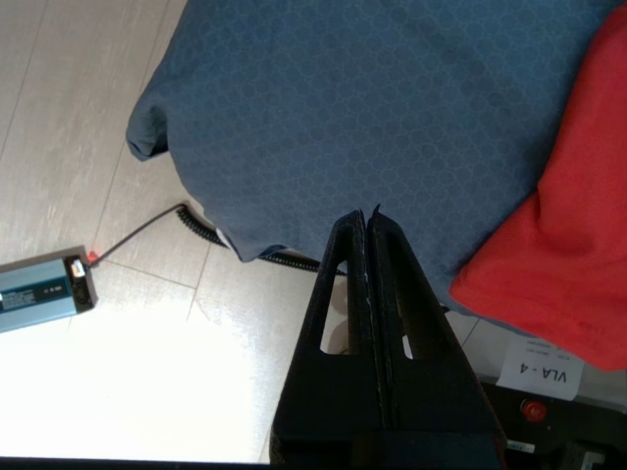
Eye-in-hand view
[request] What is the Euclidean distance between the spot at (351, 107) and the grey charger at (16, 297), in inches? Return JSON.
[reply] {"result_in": 31.1}
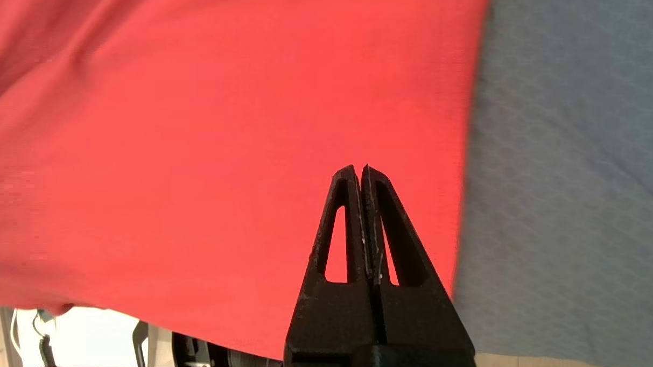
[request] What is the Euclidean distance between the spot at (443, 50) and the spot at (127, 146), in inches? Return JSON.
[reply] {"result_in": 8.3}
